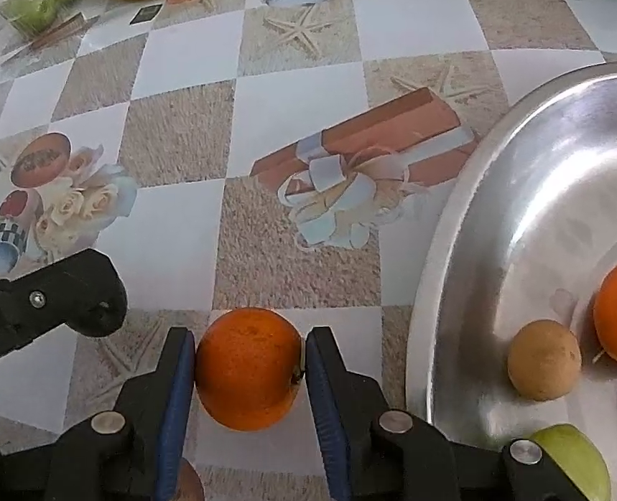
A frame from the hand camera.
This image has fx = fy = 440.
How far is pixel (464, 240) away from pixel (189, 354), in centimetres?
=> Straight line: 8.7 centimetres.
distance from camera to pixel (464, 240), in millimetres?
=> Estimated at 131 millimetres.
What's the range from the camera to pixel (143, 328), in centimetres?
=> 17.3 centimetres.
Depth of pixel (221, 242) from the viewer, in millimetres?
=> 181 millimetres, roughly.
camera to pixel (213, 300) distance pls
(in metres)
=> The depth is 0.171 metres.
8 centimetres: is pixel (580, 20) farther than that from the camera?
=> Yes
